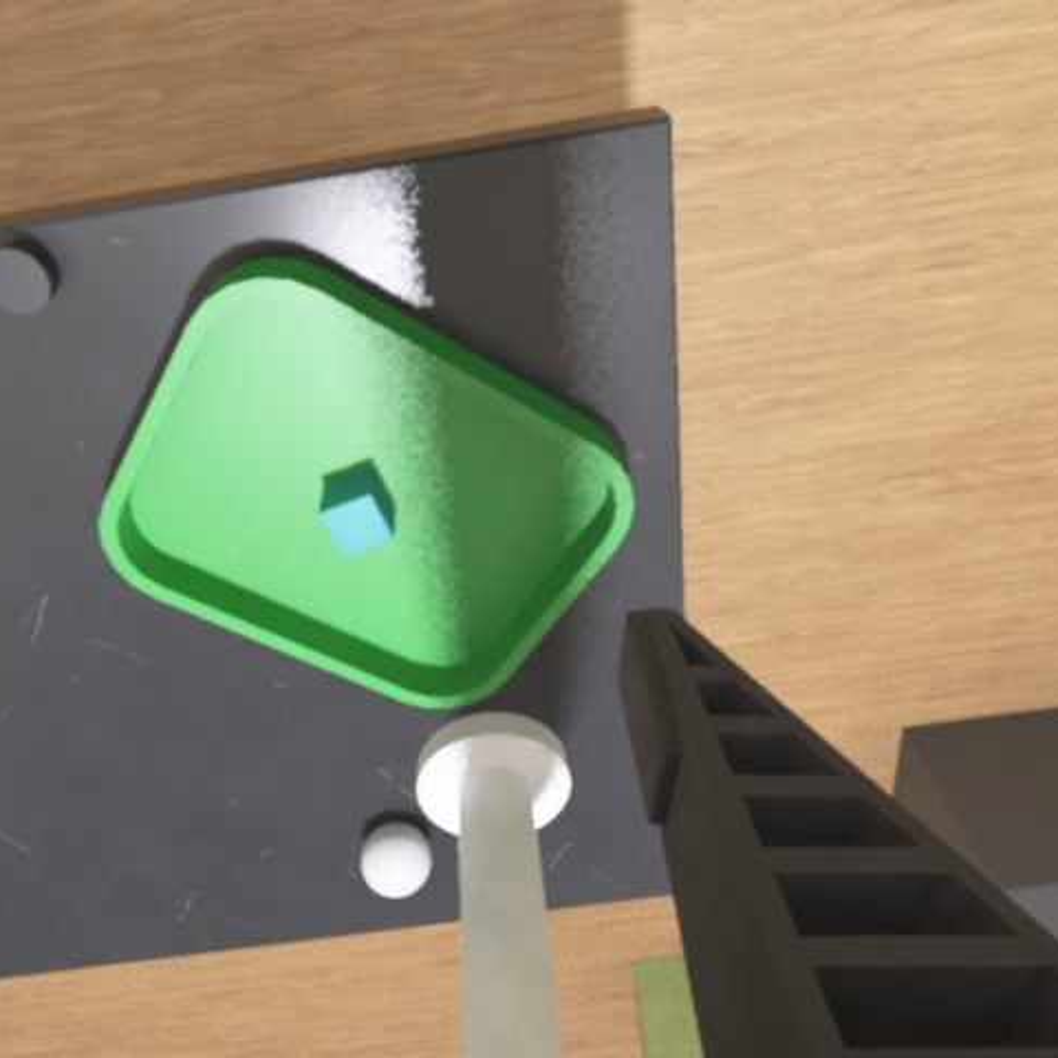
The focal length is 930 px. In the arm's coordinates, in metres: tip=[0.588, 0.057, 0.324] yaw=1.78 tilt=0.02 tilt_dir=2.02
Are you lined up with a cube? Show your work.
Cube: at (358, 512)
Spot straight below the gripper: (387, 175)
Offset right in the picture ≈ -0.015 m
Offset up in the picture ≈ -0.142 m
Picture right, in the arm's axes = (cos(yaw), sin(yaw)) = (cos(1.78), sin(1.78)) = (-0.208, 0.978)
Picture up, in the arm's axes = (-sin(yaw), cos(yaw)) = (-0.978, -0.208)
Move = offset right · picture right + offset up · picture up = -0.015 · (-0.208, 0.978) + (-0.142) · (-0.978, -0.208) = (0.142, 0.015) m
New position = tip + move = (0.588, 0.057) + (0.142, 0.015) = (0.730, 0.072) m
Length of the move = √(0.142² + 0.015²) = 0.143 m
Lined up (within 0.02 m)? 0.143 ≥ 0.02, so no
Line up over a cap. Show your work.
Cap: at (20, 276)
Spot straight below the gripper: (387, 175)
Offset right in the picture ≈ -0.148 m
Offset up in the picture ≈ -0.039 m
Picture right, in the arm's axes = (cos(yaw), sin(yaw)) = (cos(1.78), sin(1.78)) = (-0.208, 0.978)
Picture up, in the arm's axes = (-sin(yaw), cos(yaw)) = (-0.978, -0.208)
Move = offset right · picture right + offset up · picture up = -0.148 · (-0.208, 0.978) + (-0.039) · (-0.978, -0.208) = (0.069, -0.137) m
New position = tip + move = (0.588, 0.057) + (0.069, -0.137) = (0.657, -0.080) m
Length of the move = √(0.069² + (-0.137)²) = 0.153 m
Lined up before moving (within 0.02 m)? 0.153 ≥ 0.02, so no
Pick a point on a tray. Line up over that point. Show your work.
Tray: at (338, 417)
Spot straight below the gripper: (387, 175)
Offset right in the picture ≈ -0.024 m
Offset up in the picture ≈ -0.106 m
Picture right, in the arm's axes = (cos(yaw), sin(yaw)) = (cos(1.78), sin(1.78)) = (-0.208, 0.978)
Picture up, in the arm's axes = (-sin(yaw), cos(yaw)) = (-0.978, -0.208)
Move = offset right · picture right + offset up · picture up = -0.024 · (-0.208, 0.978) + (-0.106) · (-0.978, -0.208) = (0.109, -0.001) m
New position = tip + move = (0.588, 0.057) + (0.109, -0.001) = (0.697, 0.056) m
Length of the move = √(0.109² + (-0.001)²) = 0.109 m
Lined up before moving (within 0.02 m)? 0.109 ≥ 0.02, so no
